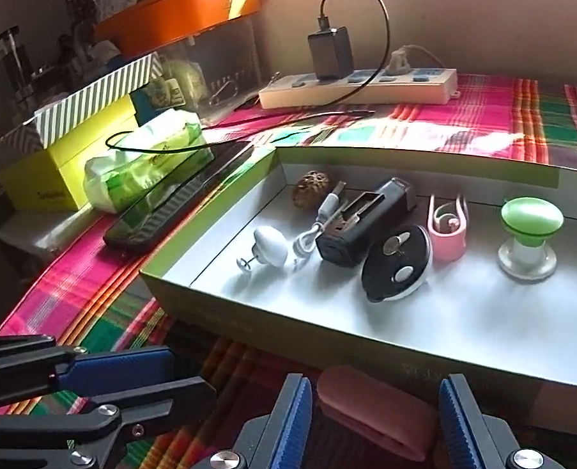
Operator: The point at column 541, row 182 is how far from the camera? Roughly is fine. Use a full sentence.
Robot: Relative to the camera, the point at column 541, row 182 sits at a depth of 20 centimeters.
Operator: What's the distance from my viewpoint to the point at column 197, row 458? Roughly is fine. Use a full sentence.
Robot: From the lens, the point at column 197, row 458 is about 15 centimeters away.
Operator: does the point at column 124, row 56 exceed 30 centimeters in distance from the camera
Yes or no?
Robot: Yes
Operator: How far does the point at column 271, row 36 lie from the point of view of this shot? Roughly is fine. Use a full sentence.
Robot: In camera coordinates, the point at column 271, row 36 has a depth of 65 centimeters.
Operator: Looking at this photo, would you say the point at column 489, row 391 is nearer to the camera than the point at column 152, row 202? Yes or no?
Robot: Yes
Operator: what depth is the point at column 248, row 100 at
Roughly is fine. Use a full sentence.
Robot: The distance between the lens and the point at column 248, row 100 is 60 centimeters.
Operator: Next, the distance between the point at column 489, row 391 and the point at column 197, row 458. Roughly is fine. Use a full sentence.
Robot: The real-world distance between the point at column 489, row 391 and the point at column 197, row 458 is approximately 13 centimeters.
